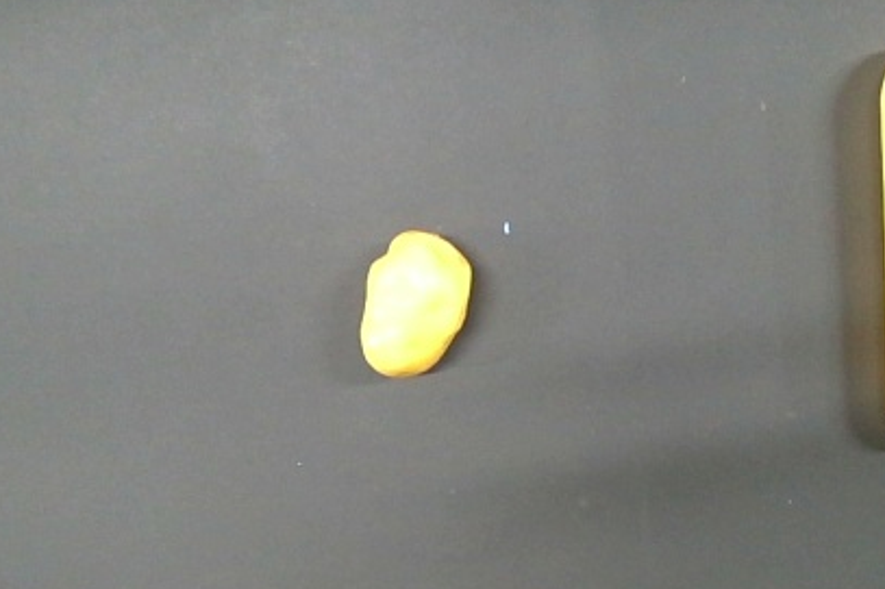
Would you say the lumpy yellow potato at (x=420, y=281) is wider than 3.9 centimetres? Answer: yes
How much length does the lumpy yellow potato at (x=420, y=281) have? [centimetres] No need to be exact. Don't use digits. Answer: nine centimetres
Report the depth value at the lumpy yellow potato at (x=420, y=281). [centimetres] No need to be exact. Don't use digits. Answer: fifty-two centimetres
